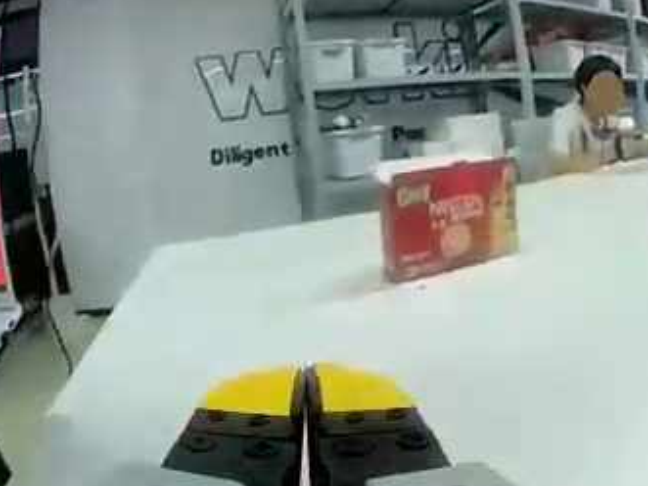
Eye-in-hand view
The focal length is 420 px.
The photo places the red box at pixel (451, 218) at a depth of 622 millimetres.
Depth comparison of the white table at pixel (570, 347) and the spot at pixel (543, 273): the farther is the spot at pixel (543, 273).
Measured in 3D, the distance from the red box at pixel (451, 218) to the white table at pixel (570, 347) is 303 millimetres.
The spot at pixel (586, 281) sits 501 millimetres from the camera.
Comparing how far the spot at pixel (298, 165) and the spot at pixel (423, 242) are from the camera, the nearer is the spot at pixel (423, 242).
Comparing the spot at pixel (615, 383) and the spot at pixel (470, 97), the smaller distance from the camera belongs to the spot at pixel (615, 383).
